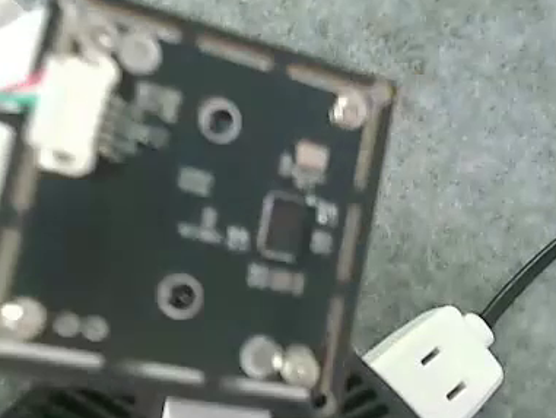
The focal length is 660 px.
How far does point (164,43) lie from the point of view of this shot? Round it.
7 centimetres
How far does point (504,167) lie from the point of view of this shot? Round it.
24 centimetres
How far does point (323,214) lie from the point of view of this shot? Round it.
8 centimetres
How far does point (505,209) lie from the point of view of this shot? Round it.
23 centimetres
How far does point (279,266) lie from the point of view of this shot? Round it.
8 centimetres
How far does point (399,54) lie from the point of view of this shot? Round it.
24 centimetres
